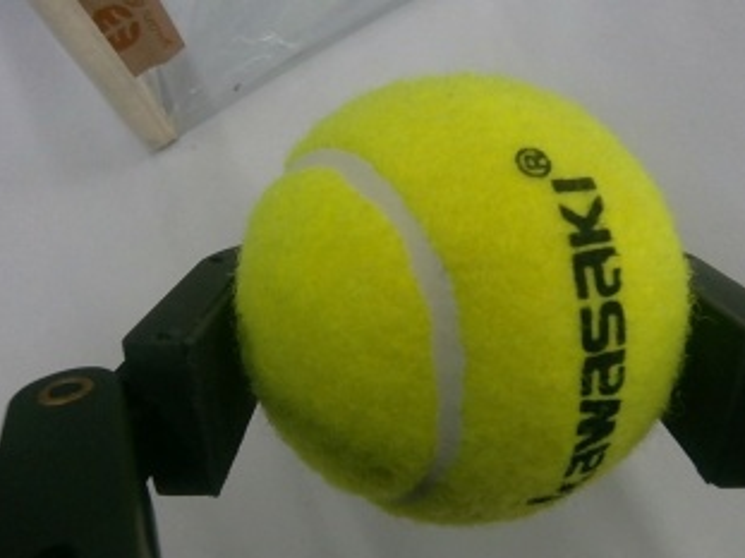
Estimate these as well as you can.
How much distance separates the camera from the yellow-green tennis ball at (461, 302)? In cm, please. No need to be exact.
6
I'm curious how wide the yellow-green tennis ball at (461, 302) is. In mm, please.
62
